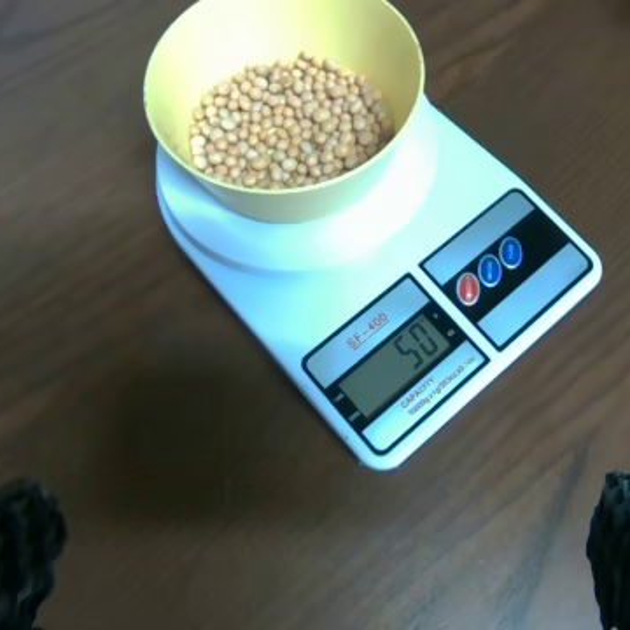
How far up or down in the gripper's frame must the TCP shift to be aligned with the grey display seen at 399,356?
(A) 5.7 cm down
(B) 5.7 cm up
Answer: A
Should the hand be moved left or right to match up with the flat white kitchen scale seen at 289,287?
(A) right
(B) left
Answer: B
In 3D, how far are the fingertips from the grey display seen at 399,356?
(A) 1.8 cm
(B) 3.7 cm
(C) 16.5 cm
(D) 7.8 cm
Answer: C
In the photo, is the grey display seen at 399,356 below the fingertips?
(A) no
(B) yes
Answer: A
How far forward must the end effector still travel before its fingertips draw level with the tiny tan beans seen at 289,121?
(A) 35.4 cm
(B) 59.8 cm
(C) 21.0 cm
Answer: C
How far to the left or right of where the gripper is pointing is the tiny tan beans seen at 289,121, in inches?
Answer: 0.7 in to the left
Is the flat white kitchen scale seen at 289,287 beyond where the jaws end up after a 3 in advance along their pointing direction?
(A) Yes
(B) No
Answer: A
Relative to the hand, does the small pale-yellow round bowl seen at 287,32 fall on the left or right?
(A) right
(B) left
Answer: B
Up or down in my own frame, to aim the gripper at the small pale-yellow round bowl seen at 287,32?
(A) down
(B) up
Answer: B
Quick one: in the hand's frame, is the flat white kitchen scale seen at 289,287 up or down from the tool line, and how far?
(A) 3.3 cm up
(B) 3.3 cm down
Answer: B
